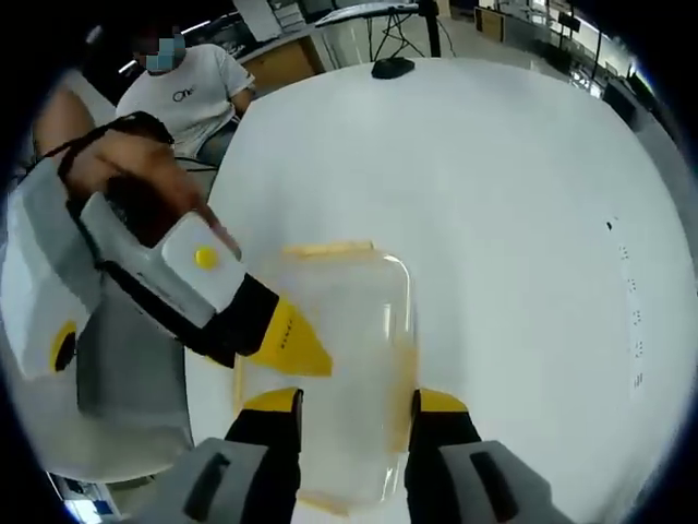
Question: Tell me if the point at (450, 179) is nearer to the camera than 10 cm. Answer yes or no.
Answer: No

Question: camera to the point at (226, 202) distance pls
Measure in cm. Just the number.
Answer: 29.8

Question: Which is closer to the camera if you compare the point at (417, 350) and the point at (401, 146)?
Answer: point at (417, 350)

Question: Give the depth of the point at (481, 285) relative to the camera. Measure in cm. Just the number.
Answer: 18.2

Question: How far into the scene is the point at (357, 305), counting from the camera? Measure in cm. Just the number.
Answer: 20.5

